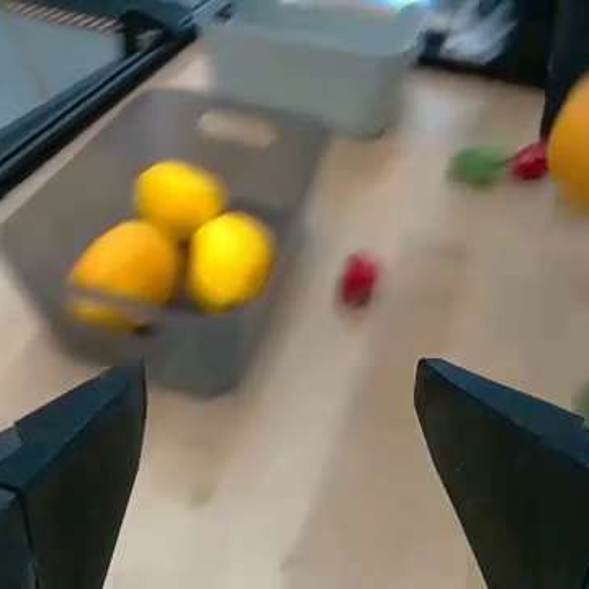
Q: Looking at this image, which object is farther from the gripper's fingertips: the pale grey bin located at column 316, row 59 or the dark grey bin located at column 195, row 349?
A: pale grey bin
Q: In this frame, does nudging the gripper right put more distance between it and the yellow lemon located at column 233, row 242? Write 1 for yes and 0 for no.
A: 1
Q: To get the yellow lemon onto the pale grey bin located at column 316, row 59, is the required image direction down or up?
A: up
